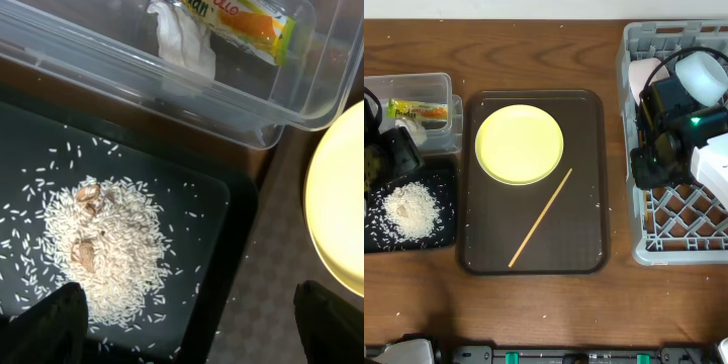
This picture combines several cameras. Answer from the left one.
[INFO] camera-to-crumpled paper scrap located at <181, 41> distance: 24 cm
[INFO] depth of the surface at <208, 235>: 28 cm
[INFO] the snack wrapper located at <252, 20> depth estimate: 26 cm
[INFO] the surface at <97, 319> z-depth: 27 cm
[INFO] distance between the snack wrapper located at <252, 20> and the surface at <272, 253>: 19 cm
[INFO] the surface at <187, 111> camera range: 27 cm
[INFO] sensor-to-surface at <82, 198> distance: 26 cm
[INFO] the surface at <32, 171> distance from lens: 26 cm
